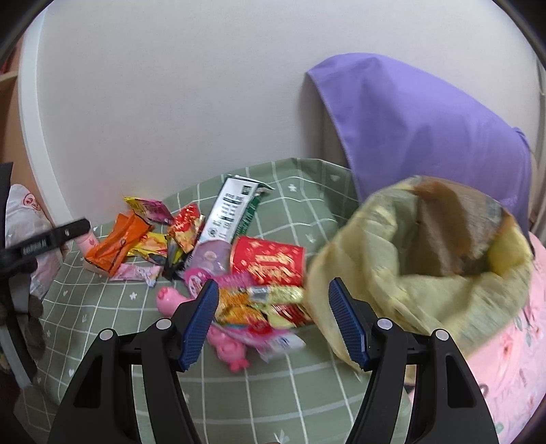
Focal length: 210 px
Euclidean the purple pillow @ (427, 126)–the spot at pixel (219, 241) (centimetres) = 36.4
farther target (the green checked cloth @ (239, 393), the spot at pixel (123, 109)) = spot at pixel (123, 109)
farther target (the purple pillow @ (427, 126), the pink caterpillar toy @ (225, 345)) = purple pillow
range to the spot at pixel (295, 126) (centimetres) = 35.3
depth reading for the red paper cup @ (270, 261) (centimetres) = 23.9
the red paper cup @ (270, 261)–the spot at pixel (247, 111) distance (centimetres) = 25.9
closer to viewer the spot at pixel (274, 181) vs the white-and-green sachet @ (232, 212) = white-and-green sachet @ (232, 212)
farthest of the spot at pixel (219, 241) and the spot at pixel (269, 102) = spot at pixel (269, 102)
